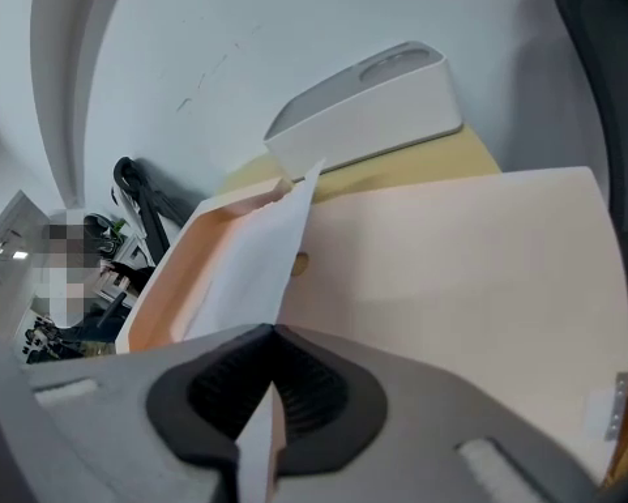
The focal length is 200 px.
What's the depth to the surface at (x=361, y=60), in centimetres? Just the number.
28.2
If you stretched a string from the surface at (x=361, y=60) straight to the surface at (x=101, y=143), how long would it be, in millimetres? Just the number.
1145
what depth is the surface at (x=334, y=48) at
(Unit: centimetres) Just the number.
26.9
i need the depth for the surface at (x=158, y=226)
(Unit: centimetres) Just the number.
58.2
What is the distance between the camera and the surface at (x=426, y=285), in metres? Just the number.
0.139
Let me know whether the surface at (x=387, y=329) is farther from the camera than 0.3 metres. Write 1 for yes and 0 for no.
0
